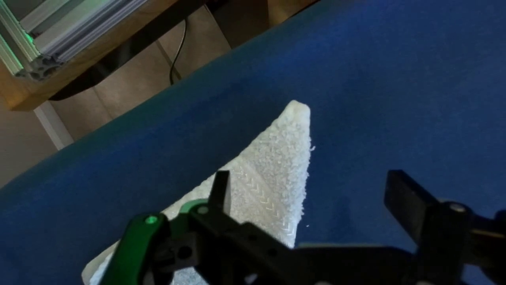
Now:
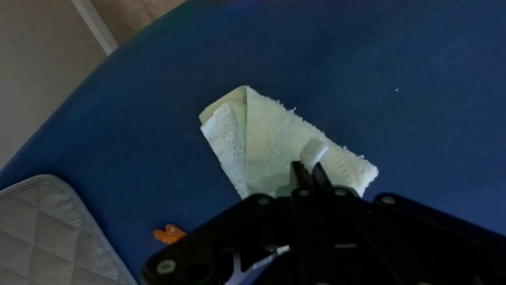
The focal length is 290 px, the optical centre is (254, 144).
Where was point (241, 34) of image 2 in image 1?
[136, 173]
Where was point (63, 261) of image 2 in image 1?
out of view
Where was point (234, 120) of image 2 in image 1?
hidden
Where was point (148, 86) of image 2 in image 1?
[32, 233]
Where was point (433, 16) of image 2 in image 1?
[330, 152]
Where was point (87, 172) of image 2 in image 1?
out of view
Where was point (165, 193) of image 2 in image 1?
out of view
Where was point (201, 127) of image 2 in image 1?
[91, 280]
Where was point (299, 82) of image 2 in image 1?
hidden
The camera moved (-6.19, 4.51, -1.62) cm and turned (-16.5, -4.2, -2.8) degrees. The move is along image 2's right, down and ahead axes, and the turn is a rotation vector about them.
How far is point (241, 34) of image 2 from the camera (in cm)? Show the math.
In image 1: (136, 173)
Lens distortion: small
Without the rotation = (136, 173) rotated by (16.5, 4.2, 2.8) degrees = (159, 84)
Parallax in x = 159 - 241 = -82 px
Pixels from centre = 159 - 254 = -95 px
Depth = (focal length * move right - pixels from centre * move ahead) / parallax = (290 * (-6.19) - (-95) * (-1.62)) / (-82) = (-1795.1 - 153.9) / (-82) = -1949 / (-82) = 23.8 cm
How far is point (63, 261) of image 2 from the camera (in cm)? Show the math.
In image 1: out of view, so can't triangulate
Depth ~ 33.6 cm
